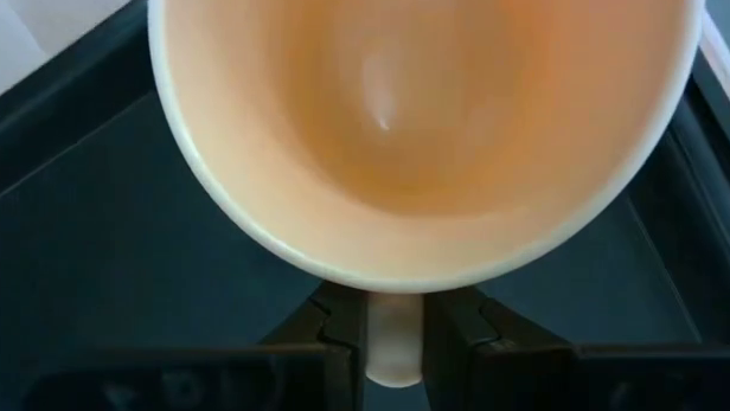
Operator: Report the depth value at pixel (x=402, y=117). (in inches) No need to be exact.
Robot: 5 in
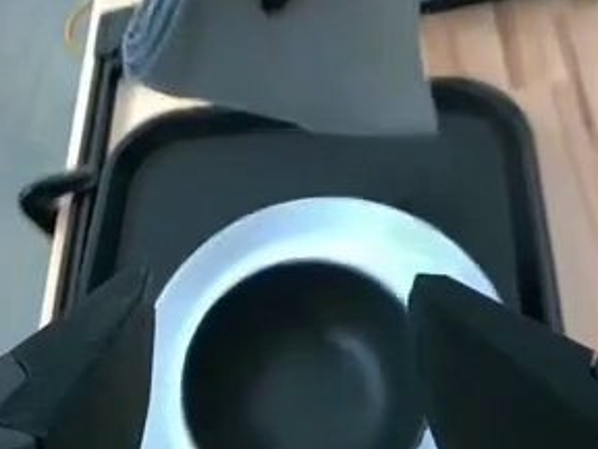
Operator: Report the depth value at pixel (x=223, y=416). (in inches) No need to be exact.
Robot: 17 in
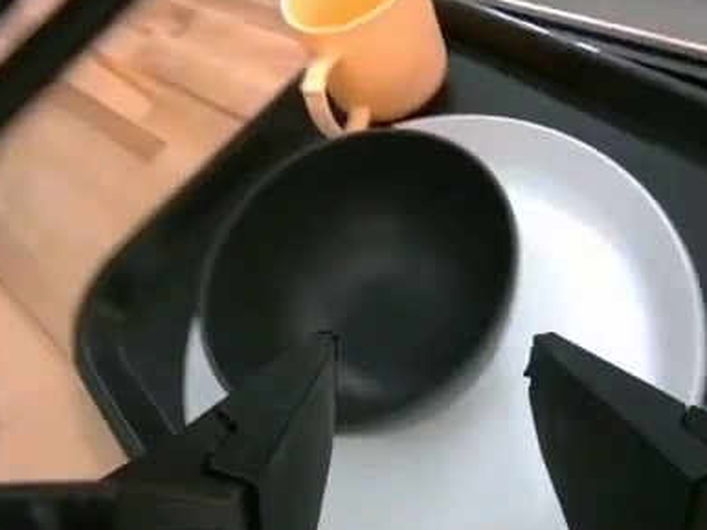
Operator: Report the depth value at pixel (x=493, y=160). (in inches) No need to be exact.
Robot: 14 in
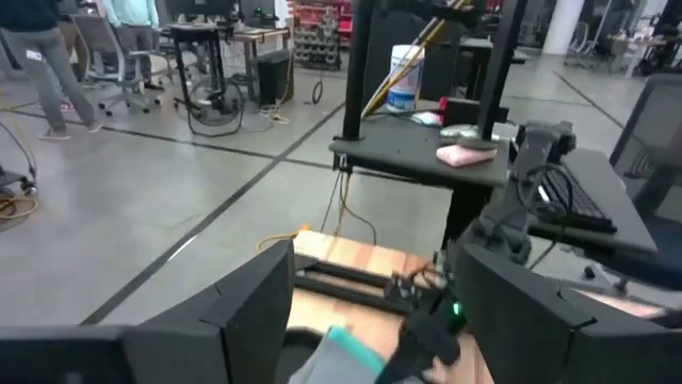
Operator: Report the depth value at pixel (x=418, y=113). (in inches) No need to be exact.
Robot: 45 in
